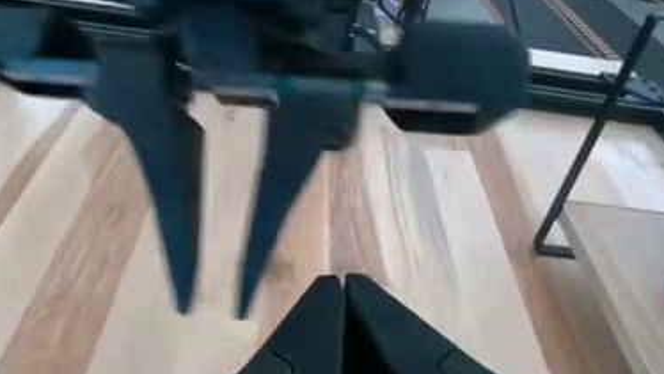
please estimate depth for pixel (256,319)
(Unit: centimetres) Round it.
I'd estimate 35 cm.
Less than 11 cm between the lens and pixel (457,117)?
no
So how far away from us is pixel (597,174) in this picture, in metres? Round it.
Depth: 0.57 m.
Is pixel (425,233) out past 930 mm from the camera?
no
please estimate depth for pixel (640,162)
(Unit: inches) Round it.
The depth is 24 in.
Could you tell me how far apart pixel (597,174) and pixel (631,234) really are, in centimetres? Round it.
About 16 cm apart.
